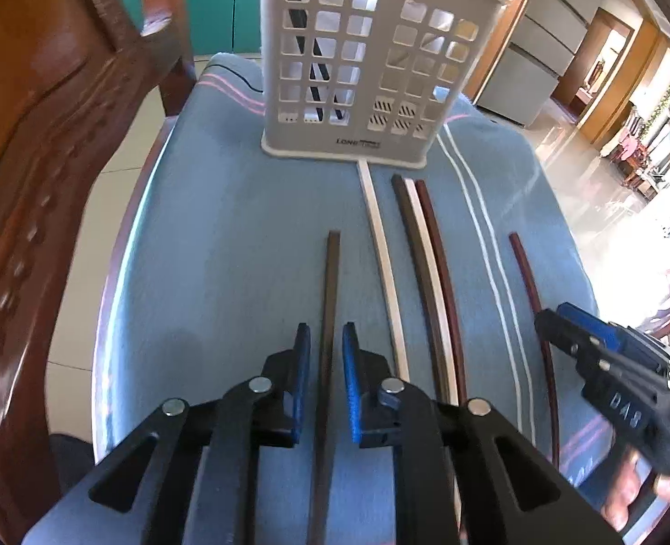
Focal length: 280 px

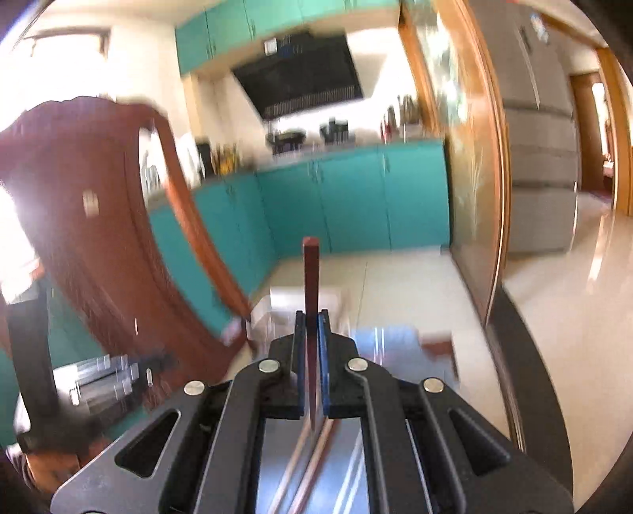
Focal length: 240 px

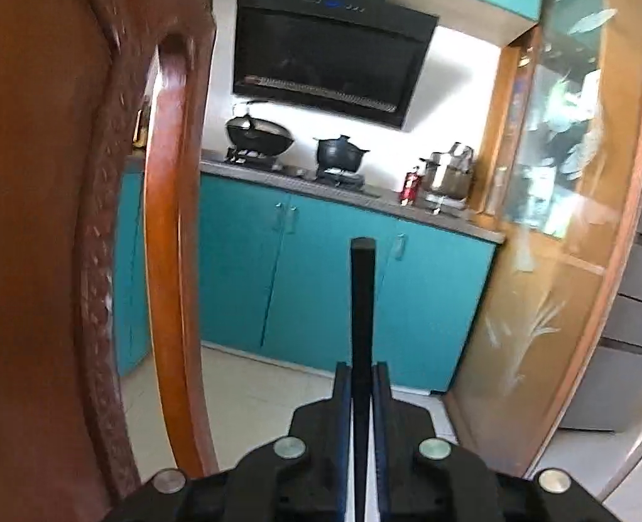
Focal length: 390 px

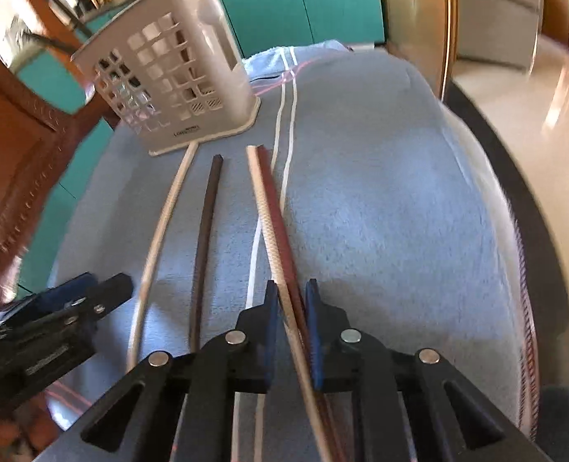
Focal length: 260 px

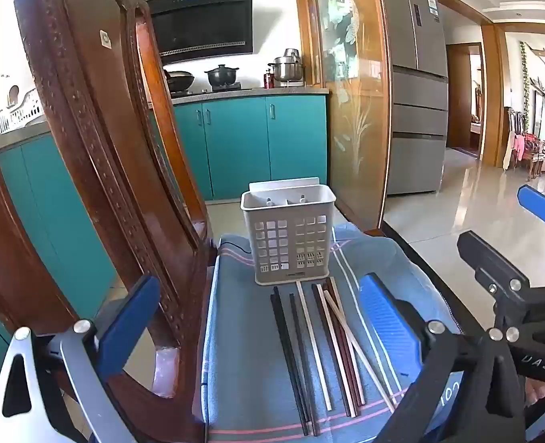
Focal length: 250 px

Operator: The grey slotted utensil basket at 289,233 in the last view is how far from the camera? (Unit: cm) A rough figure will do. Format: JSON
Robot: {"answer_cm": 38}
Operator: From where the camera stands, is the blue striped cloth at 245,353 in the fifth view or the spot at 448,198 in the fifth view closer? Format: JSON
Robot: {"answer": "blue striped cloth at 245,353 in the fifth view"}
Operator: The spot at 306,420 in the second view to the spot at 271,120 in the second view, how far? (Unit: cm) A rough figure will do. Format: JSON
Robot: {"answer_cm": 207}
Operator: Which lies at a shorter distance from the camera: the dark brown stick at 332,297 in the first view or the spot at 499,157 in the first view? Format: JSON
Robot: {"answer": "dark brown stick at 332,297 in the first view"}
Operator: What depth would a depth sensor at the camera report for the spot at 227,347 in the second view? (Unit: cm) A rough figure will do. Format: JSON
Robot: {"answer_cm": 39}
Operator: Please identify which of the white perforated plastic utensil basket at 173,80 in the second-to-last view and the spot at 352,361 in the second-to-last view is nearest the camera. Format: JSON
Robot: {"answer": "spot at 352,361 in the second-to-last view"}
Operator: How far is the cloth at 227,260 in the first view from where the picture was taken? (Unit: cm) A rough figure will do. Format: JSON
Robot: {"answer_cm": 15}
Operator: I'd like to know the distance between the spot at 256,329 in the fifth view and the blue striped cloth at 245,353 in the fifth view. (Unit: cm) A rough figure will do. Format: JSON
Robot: {"answer_cm": 5}
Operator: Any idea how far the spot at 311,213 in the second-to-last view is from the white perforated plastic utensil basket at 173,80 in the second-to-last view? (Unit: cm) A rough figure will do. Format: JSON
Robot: {"answer_cm": 16}
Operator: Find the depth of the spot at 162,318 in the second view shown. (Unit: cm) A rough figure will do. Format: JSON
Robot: {"answer_cm": 30}
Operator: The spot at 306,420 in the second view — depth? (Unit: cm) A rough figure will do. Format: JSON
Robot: {"answer_cm": 33}
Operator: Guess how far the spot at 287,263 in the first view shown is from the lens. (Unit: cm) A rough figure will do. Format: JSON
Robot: {"answer_cm": 15}
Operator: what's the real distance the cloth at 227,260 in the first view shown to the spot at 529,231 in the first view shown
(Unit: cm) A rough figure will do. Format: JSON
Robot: {"answer_cm": 24}
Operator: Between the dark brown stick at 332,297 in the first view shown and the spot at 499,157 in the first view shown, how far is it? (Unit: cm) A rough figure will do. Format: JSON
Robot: {"answer_cm": 22}
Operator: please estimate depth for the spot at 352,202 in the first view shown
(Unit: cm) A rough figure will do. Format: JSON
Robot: {"answer_cm": 18}
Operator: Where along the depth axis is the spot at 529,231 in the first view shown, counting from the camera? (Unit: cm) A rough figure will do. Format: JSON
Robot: {"answer_cm": 20}
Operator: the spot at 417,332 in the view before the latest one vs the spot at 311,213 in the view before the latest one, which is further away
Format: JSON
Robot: {"answer": "spot at 311,213 in the view before the latest one"}
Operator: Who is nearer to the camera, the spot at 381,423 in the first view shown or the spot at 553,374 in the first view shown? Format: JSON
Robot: {"answer": "spot at 381,423 in the first view shown"}
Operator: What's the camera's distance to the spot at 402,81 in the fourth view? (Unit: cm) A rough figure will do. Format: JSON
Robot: {"answer_cm": 17}
